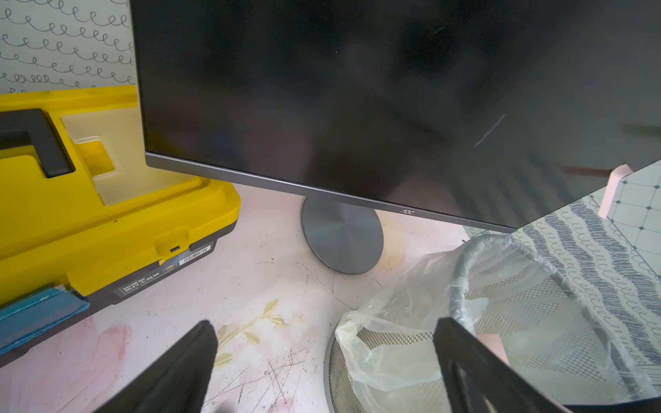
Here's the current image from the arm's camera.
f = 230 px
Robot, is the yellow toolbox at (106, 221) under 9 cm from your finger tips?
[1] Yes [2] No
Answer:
[2]
